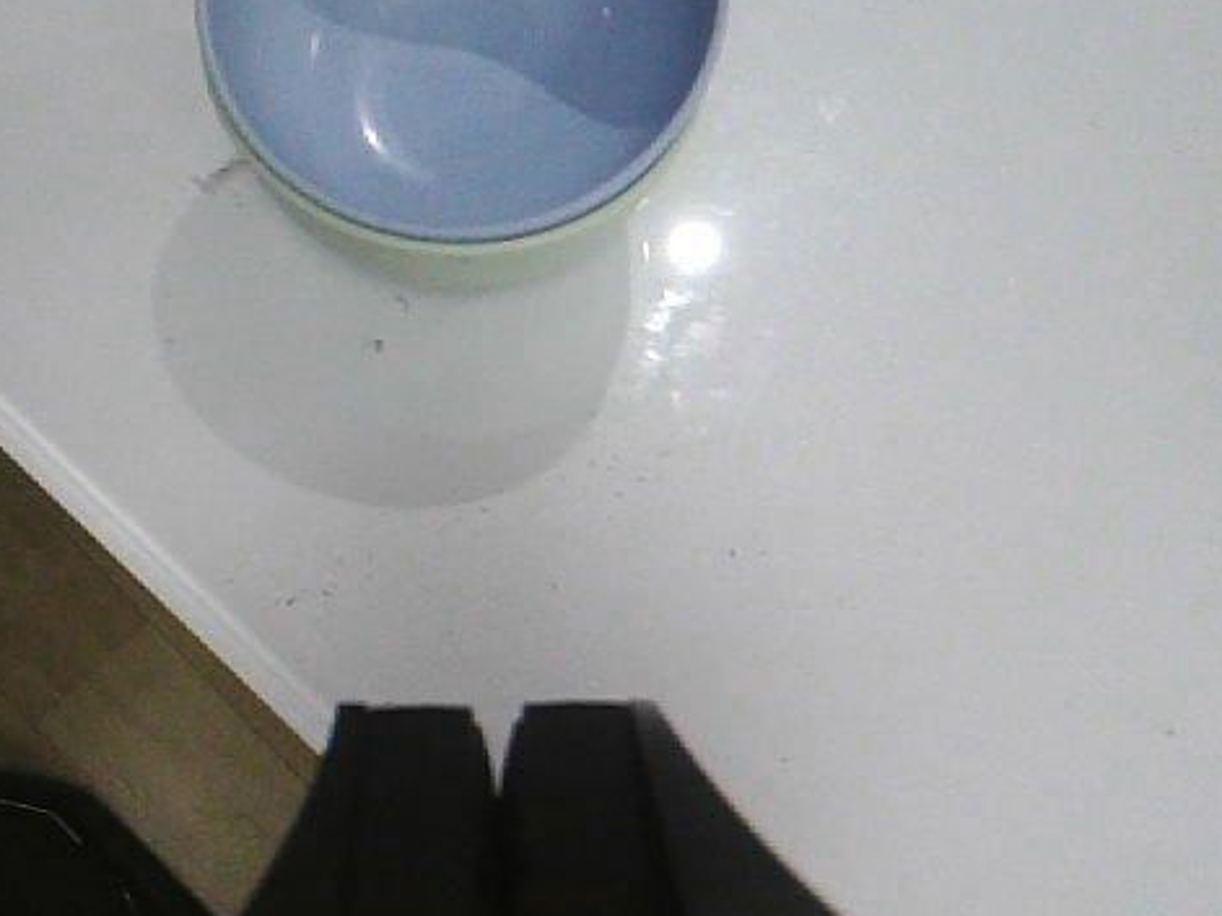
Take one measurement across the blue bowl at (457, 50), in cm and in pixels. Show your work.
Actual span ≈ 12.9 cm
Opposite edges: (203, 53), (709, 53)
Span in pixels = 709 − 203 = 506 px
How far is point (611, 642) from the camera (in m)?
0.34
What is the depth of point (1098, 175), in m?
0.40
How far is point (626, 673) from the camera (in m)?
0.34
